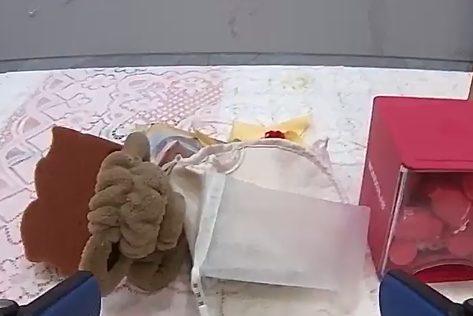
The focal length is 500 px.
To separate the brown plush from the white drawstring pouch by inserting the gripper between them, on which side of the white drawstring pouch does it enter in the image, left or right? left
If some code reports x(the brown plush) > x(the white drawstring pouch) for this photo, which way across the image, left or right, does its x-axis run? left
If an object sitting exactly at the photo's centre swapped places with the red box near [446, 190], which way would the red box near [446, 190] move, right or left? left
